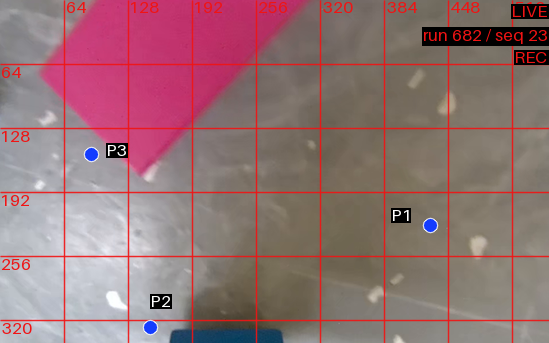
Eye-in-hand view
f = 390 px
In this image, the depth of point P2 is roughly 106 mm.
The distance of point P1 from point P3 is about 88 mm.
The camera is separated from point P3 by 91 mm.
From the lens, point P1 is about 107 mm away.
